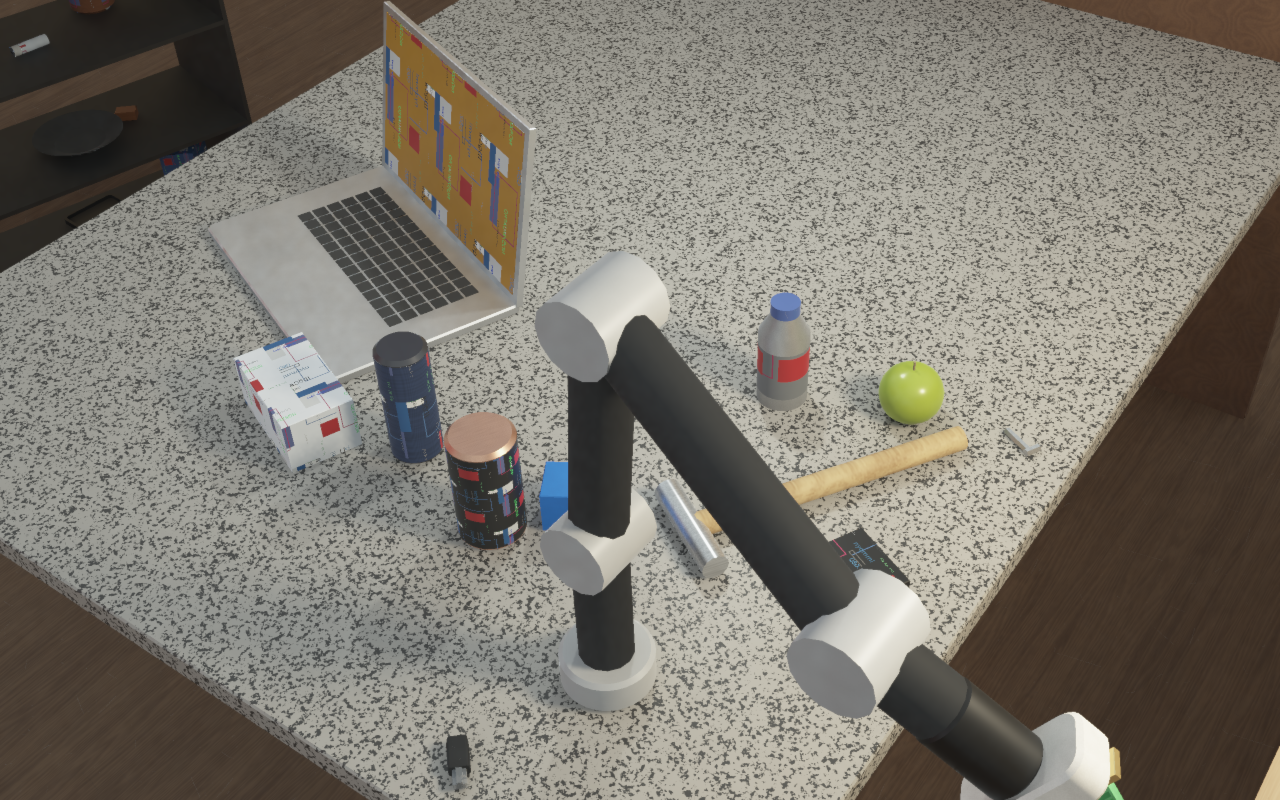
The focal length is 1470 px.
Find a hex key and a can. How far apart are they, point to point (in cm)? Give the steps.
Hex key: at (1021, 443), depth ≈ 145.8 cm
Can: at (408, 396), depth ≈ 140.9 cm
Gap across the image ≈ 60.2 cm
Depth gap = 145.8 − 140.9 = 4.9 cm
Total distance = √(gap across the image² + depth gap²) = √(60.2² + 4.9²) = 60.4 cm
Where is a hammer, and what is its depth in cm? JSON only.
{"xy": [802, 489], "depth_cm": 139.7}
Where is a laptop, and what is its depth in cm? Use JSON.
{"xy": [401, 219], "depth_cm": 177.6}
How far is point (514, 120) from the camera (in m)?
1.539
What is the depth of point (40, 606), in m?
2.160
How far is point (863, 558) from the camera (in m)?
1.305
